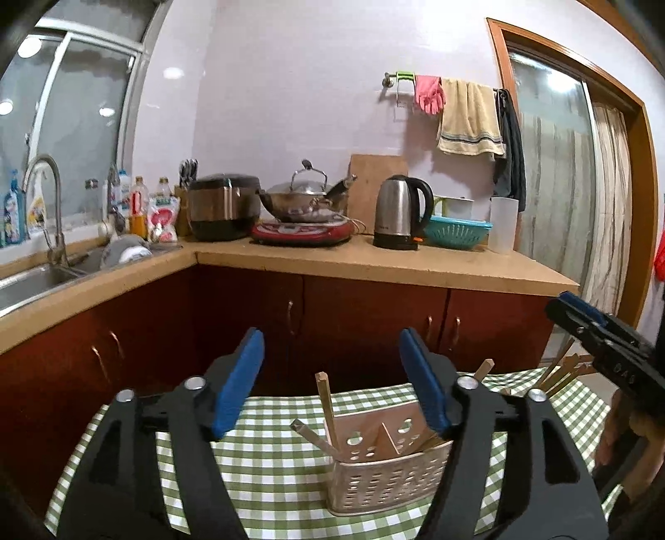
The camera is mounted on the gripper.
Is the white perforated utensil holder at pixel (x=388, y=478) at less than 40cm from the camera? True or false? true
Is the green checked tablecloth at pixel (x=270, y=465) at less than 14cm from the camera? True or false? false
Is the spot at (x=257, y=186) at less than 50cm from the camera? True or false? false
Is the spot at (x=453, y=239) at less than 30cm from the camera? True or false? false
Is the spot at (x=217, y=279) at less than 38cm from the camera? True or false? false
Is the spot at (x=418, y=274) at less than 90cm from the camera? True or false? true
